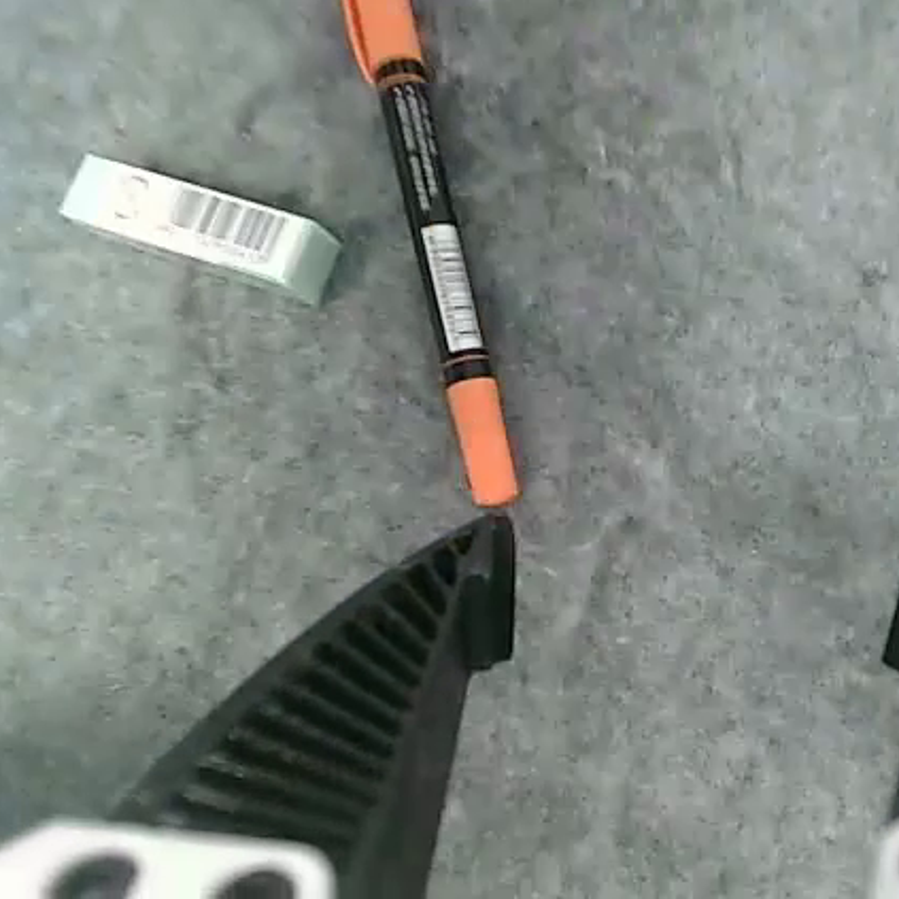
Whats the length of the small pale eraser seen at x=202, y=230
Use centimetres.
close to 6.2 centimetres
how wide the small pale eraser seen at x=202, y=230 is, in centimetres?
It's about 1.5 centimetres across.
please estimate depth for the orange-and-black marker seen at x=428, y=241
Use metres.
Approximately 0.206 metres.
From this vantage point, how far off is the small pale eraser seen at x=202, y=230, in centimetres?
I'd say 20.7 centimetres.
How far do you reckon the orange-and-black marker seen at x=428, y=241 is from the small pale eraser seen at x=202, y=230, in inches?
Roughly 1.9 inches.
